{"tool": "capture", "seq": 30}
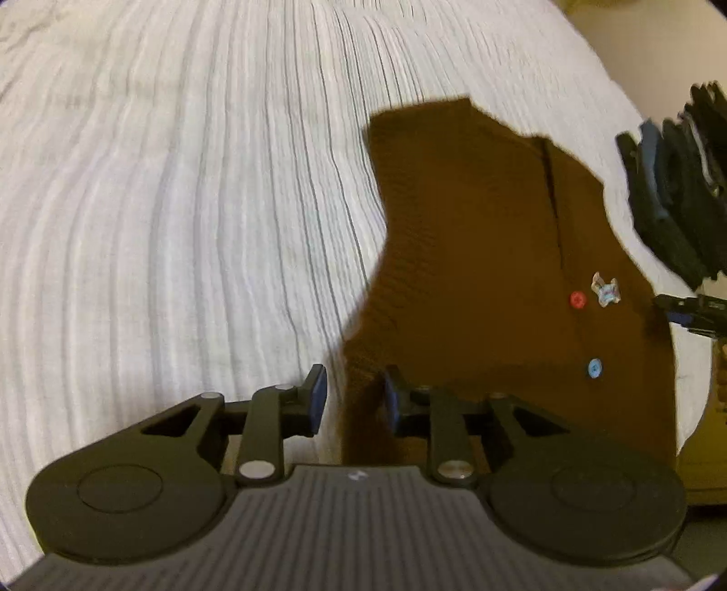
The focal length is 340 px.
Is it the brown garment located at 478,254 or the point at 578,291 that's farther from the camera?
point at 578,291
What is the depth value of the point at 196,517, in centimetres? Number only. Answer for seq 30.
4.5
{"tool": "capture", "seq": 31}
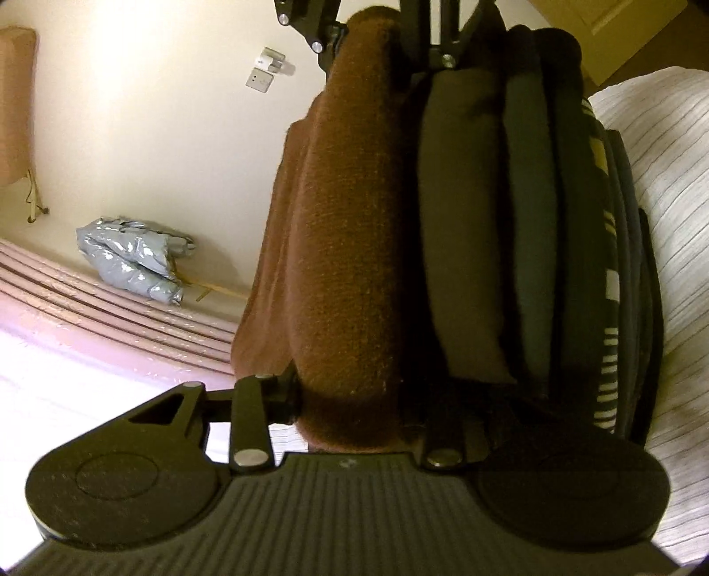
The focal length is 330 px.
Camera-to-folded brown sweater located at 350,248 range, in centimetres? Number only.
10.8
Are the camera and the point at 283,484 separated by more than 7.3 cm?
No
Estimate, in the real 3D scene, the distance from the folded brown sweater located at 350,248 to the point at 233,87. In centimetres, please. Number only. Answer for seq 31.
119.8
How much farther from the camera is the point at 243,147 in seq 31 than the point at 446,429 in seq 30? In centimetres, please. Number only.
108.0
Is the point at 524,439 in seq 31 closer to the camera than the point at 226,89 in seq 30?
Yes
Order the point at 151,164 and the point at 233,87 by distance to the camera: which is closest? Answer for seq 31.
point at 233,87
